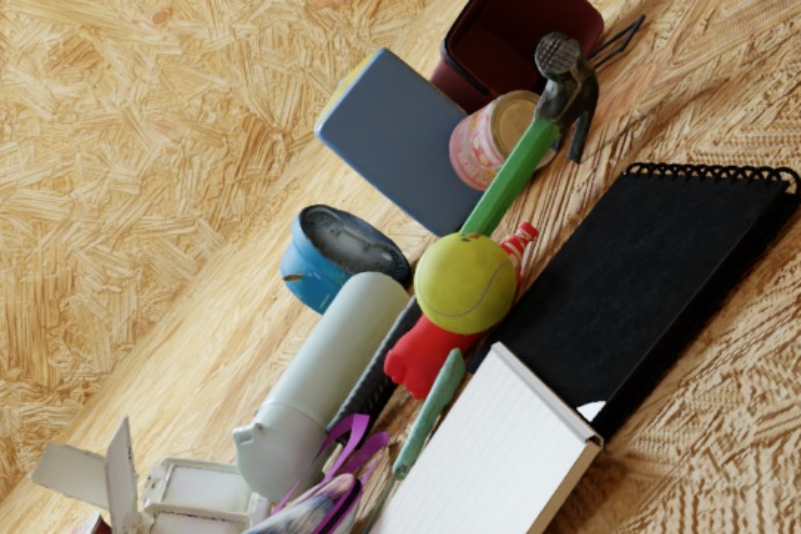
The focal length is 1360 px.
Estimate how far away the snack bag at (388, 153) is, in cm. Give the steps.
Edge pixels: (341, 85), (478, 199)
Real size across the view ≈ 16.5 cm
Apparent size = sqrt((478 - 341)^2 + (199 - 85)^2) = 178 px
Distance = focal length * real size / apparent size = 1360 * 16.5 / 178 = 126.1 cm
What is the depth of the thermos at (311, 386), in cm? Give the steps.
Edge pixels: (398, 282), (247, 485)
Real size across the view ≈ 19.5 cm
Apparent size = sqrt((398 - 247)^2 + (485 - 282)^2) = 253 px
Distance = focal length * real size / apparent size = 1360 * 19.5 / 253 = 104.8 cm
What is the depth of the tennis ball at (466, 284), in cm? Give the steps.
Edge pixels: (413, 283), (517, 283)
Real size across the view ≈ 6.7 cm
Apparent size = 517 - 413 = 104 px
Distance = focal length * real size / apparent size = 1360 * 6.7 / 104 = 87.6 cm
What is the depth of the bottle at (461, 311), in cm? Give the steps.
Edge pixels: (480, 235), (418, 399)
Real size across the view ≈ 12.0 cm
Apparent size = sqrt((480 - 418)^2 + (399 - 235)^2) = 175 px
Distance = focal length * real size / apparent size = 1360 * 12.0 / 175 = 93.3 cm
